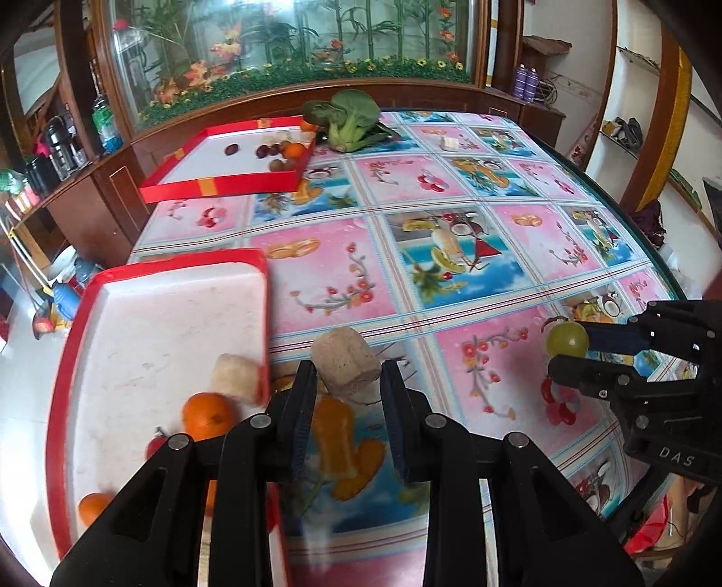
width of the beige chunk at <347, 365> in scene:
24 millimetres
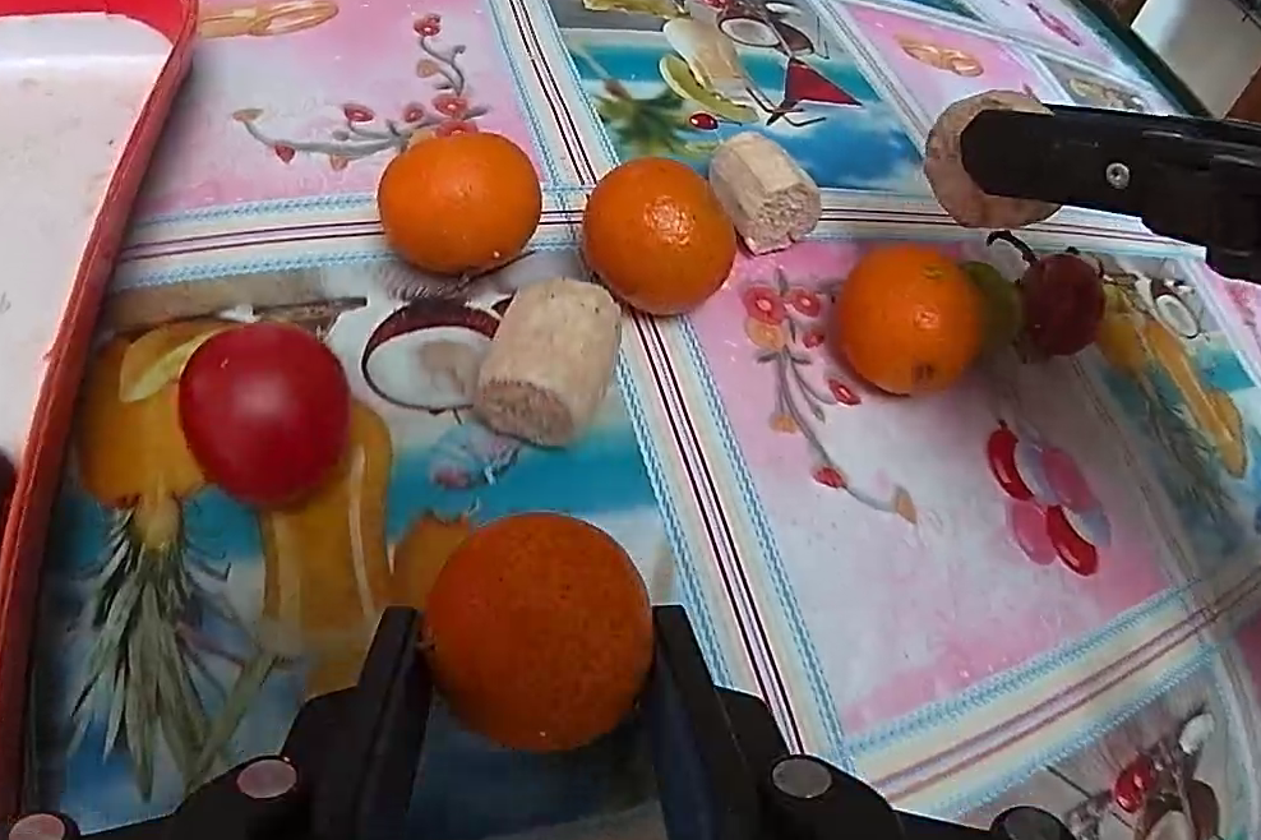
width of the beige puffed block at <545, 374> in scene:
23 millimetres
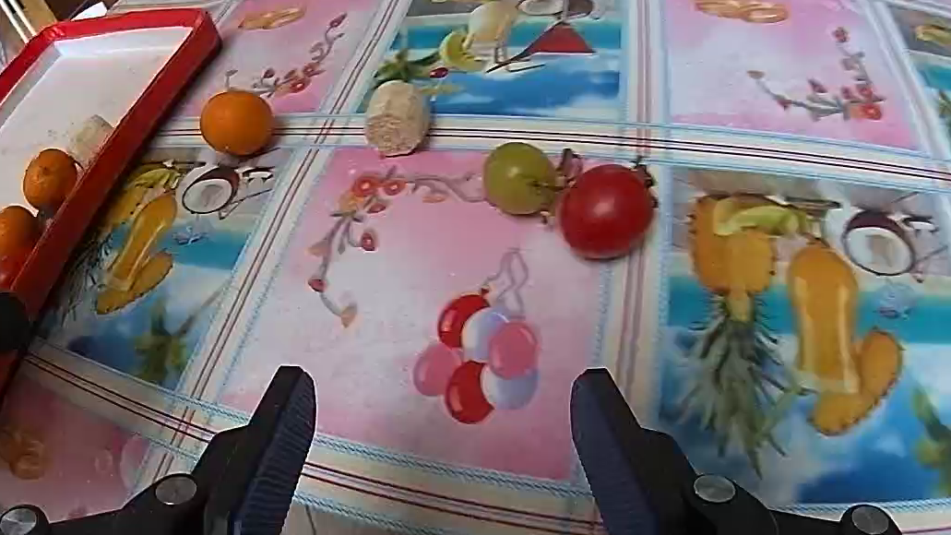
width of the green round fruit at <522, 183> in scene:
26 millimetres
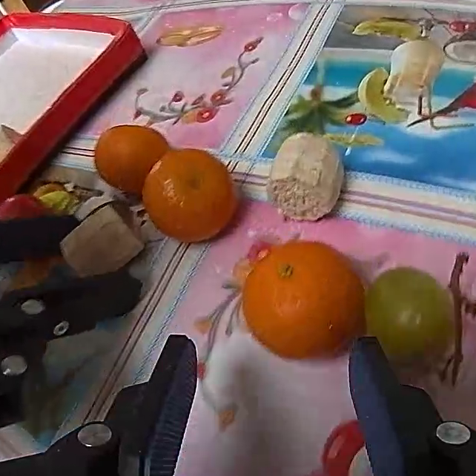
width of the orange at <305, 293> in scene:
35 millimetres
